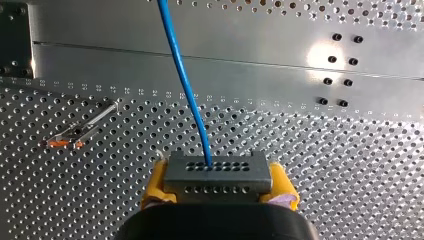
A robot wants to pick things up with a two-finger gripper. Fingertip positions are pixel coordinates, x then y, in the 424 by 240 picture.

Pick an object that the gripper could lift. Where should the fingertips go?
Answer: [[67, 115], [93, 147]]

